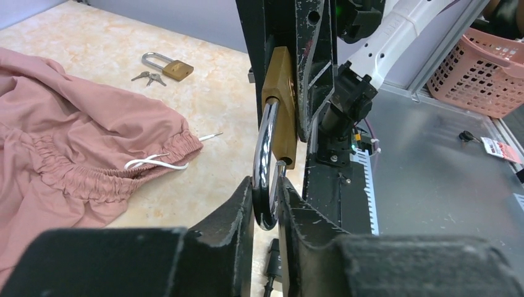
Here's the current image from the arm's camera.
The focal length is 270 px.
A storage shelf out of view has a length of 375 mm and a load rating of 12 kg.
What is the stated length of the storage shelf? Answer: 375 mm
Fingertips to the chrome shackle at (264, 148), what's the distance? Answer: 2.9 centimeters
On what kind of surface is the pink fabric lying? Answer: The pink fabric is lying on a light wood-coloured tabletop.
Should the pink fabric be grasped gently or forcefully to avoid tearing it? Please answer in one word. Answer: Gently
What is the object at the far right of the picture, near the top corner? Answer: A pink plastic basket
